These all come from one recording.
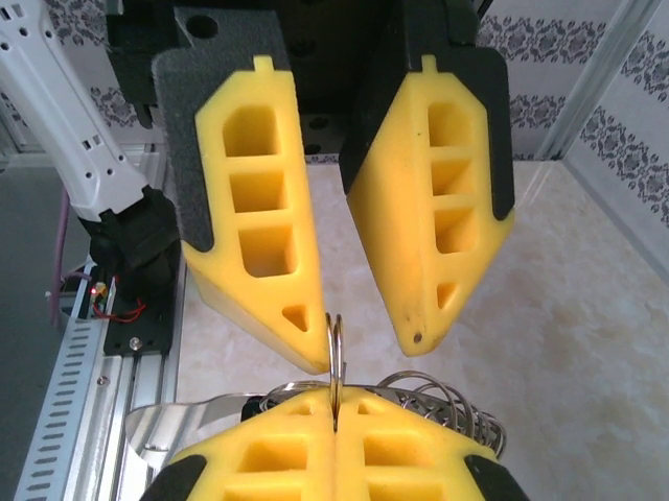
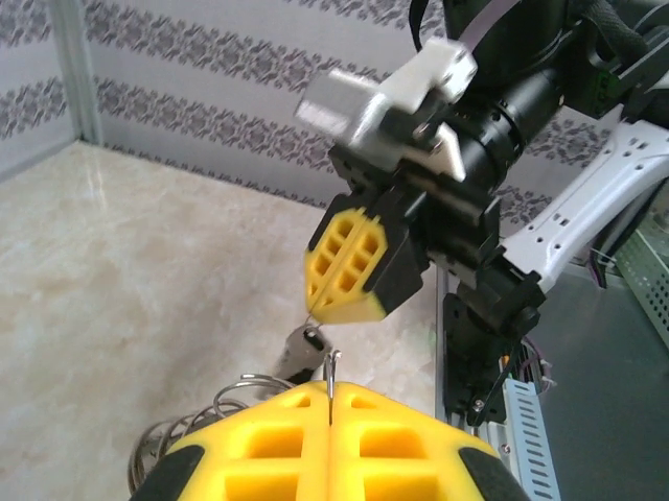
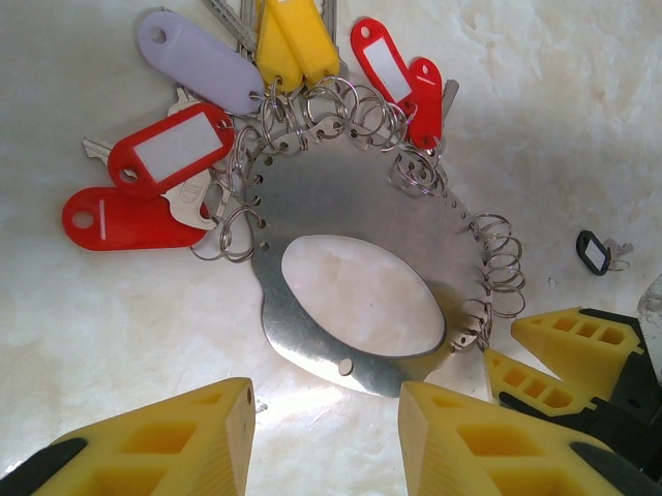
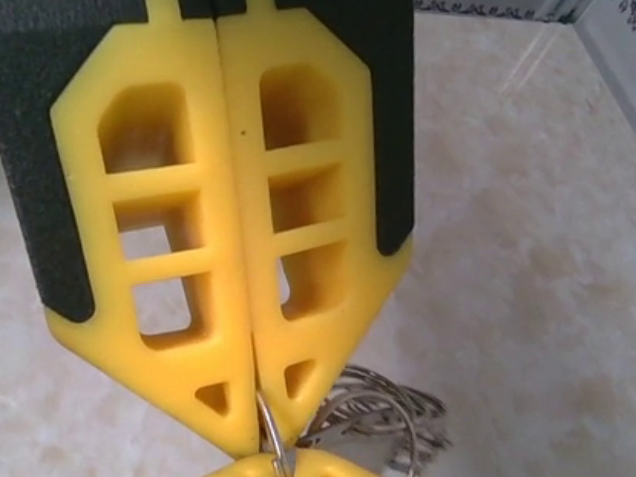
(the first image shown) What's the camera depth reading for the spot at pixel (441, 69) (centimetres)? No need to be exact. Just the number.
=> 9
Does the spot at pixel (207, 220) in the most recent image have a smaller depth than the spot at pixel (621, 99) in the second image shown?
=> Yes.
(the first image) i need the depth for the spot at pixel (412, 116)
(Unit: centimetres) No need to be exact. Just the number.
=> 9
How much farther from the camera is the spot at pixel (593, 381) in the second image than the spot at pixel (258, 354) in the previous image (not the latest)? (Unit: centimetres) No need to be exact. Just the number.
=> 36
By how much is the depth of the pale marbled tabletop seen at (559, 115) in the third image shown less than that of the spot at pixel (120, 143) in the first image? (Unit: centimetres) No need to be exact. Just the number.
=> 42
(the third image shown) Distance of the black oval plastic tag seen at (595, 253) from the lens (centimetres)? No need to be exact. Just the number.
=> 32
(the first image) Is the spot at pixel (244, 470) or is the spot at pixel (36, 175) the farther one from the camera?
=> spot at pixel (36, 175)
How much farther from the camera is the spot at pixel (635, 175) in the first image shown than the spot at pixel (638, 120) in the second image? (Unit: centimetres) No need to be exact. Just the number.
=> 29
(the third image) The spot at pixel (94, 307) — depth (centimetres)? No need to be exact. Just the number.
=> 14
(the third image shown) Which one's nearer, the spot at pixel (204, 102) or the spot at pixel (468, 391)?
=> spot at pixel (204, 102)
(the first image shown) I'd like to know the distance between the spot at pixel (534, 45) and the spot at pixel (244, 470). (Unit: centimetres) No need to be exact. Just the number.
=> 84
